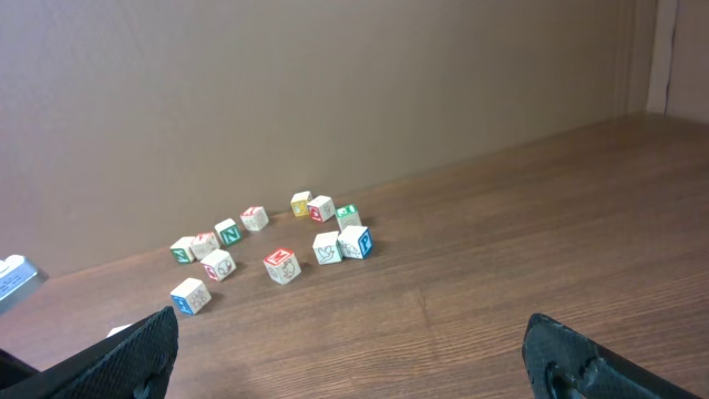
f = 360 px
Q: How far away does pixel (69, 369) sit from the point where this was shot? Tell me briefly.
A: The camera is 2.5 in from pixel (69, 369).
Q: How far away does pixel (561, 381) sit from the point where this was shot? Tell me briefly.
A: The camera is 3.2 in from pixel (561, 381).
Q: How far away does pixel (206, 98) sit from the point where this was shot? Tell me briefly.
A: The camera is 21.9 in from pixel (206, 98).
Q: How far away does pixel (379, 280) sit from the point where this was shot? Tell me briefly.
A: The camera is 15.8 in from pixel (379, 280).
Q: How far away does pixel (600, 155) sit from the point where this was shot? Tell me briefly.
A: The camera is 20.3 in from pixel (600, 155).
Q: How far away does pixel (635, 328) sit from the point where this was shot? Tell me briefly.
A: The camera is 10.6 in from pixel (635, 328).
Q: How distant is pixel (69, 369) from pixel (635, 328)? Tell me briefly.
A: It comes to 13.5 in.
